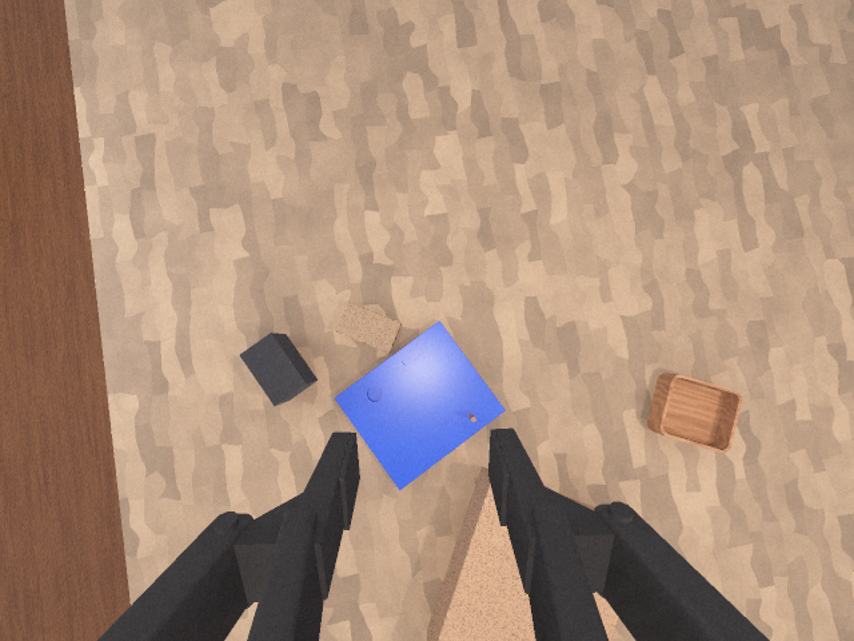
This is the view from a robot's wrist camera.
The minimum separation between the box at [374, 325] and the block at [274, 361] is 5.8 centimetres.
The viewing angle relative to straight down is 4°.
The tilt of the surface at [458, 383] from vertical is 90°.
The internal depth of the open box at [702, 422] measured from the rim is 2.4 centimetres.
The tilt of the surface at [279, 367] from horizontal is 0°.
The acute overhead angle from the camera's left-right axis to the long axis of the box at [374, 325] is 22°.
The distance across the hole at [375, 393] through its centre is 2.0 centimetres.
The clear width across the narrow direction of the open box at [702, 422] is 7.2 centimetres.
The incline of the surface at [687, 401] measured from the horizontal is 0°.
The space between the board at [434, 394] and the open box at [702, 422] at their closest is 18.9 centimetres.
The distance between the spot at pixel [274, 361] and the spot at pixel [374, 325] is 12.6 centimetres.
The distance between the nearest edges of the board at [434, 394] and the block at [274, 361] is 3.2 centimetres.
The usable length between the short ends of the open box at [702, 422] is 8.4 centimetres.
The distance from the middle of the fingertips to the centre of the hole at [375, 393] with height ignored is 6.6 centimetres.
